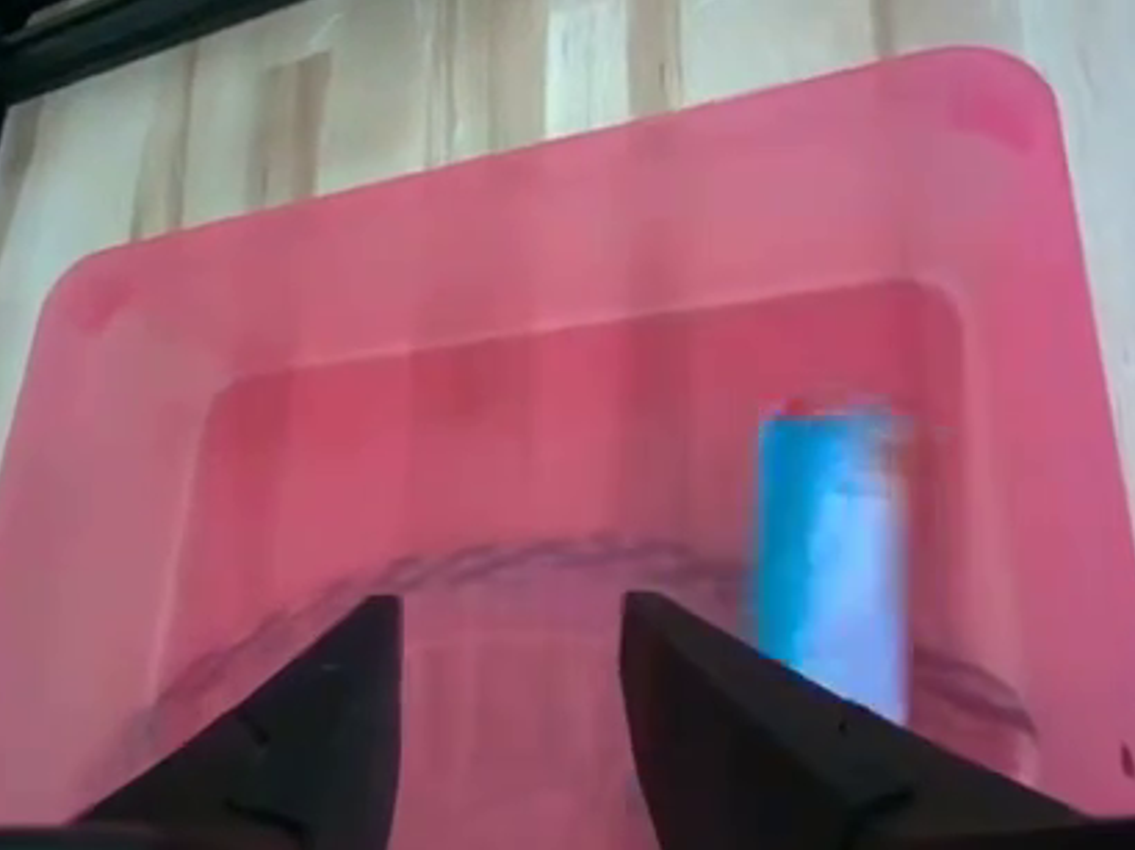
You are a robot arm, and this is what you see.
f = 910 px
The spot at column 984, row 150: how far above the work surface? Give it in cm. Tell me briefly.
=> Measured up from the work surface, the spot at column 984, row 150 is at 4.8 cm.
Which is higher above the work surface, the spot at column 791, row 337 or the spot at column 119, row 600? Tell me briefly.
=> The one that's higher is the spot at column 119, row 600.
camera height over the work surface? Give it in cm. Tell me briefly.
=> The lens's height over the work surface is 22.8 cm.
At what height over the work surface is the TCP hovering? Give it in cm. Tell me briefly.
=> The tool tip's height over the work surface is 12.5 cm.
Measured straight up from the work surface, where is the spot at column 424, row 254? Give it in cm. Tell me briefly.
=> Measured up from the work surface, the spot at column 424, row 254 is at 3.9 cm.
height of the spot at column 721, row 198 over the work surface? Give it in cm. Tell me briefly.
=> The spot at column 721, row 198 is 3.6 cm above the work surface.
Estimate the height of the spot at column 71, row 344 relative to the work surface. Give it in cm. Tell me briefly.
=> Measured up from the work surface, the spot at column 71, row 344 is at 5.7 cm.
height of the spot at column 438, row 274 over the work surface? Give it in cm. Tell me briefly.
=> The spot at column 438, row 274 is 2.9 cm above the work surface.
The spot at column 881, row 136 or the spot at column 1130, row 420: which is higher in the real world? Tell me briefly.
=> The one that's higher is the spot at column 881, row 136.
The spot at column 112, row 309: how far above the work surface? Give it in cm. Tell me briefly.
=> The spot at column 112, row 309 is 5.1 cm above the work surface.
